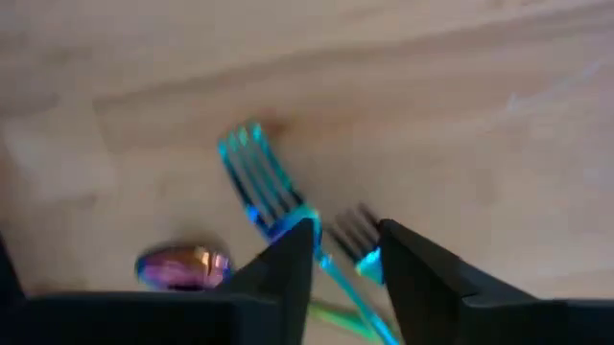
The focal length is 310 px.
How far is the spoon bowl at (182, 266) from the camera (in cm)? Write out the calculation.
Physical size ≈ 5.2 cm
Edges: (135, 265), (232, 265)
Size in pixels = 232 - 135 = 97 px
Distance = focal length · physical size / size in pixels = 310 · 5.2 / 97 = 16.6 cm
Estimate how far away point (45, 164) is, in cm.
15.9
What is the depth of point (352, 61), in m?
0.143
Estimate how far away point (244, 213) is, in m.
0.158
